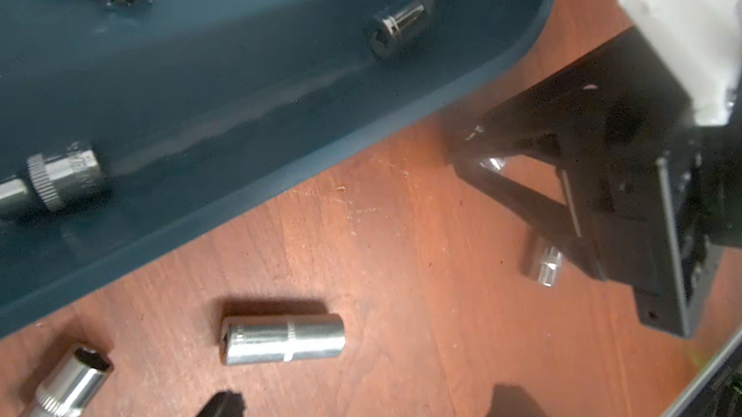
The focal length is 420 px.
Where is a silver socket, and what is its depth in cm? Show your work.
Location: (257, 338)
Opposite edges: (220, 341), (345, 338)
Size in pixels = sqrt((345 - 220)^2 + (341 - 338)^2) = 125 px
Actual size: about 4.9 cm
Distance = focal length * actual size / size in pixels = 420 * 4.9 / 125 = 16.5 cm
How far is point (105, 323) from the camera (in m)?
0.149
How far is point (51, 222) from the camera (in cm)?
12.5
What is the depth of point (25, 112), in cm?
13.1
